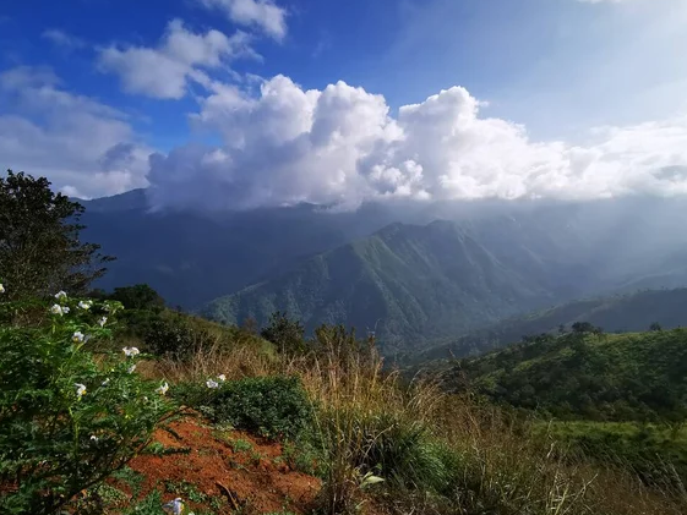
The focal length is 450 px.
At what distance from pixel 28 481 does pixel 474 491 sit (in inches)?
136

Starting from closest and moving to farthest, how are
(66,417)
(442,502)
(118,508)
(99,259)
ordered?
(66,417)
(118,508)
(442,502)
(99,259)

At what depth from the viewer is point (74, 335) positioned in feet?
6.26

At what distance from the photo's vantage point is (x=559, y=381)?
4377cm

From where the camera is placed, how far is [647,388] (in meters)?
38.7

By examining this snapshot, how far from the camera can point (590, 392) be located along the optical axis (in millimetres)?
39591

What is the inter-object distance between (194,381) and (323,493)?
9.04ft

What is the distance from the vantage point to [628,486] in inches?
173

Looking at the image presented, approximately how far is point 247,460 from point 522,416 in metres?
5.57

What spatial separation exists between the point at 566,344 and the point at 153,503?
6611 centimetres

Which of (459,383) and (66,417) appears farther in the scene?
(459,383)

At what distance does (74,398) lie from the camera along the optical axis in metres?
1.78

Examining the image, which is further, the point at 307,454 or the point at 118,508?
the point at 307,454

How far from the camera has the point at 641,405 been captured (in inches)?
1377

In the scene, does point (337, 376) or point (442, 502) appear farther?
point (337, 376)

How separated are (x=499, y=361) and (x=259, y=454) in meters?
61.6

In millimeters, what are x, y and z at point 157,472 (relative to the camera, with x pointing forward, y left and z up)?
(3090, 1299, -1507)

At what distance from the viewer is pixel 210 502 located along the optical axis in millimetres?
2939

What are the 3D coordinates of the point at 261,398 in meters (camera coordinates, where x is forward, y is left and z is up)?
(4.83, 0.89, -1.54)

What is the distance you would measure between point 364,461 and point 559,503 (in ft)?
5.54

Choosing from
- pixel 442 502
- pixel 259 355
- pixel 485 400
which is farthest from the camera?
pixel 259 355

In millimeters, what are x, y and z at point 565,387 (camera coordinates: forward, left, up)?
(41642, -20646, -12135)

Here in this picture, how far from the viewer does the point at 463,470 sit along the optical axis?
4.23 meters
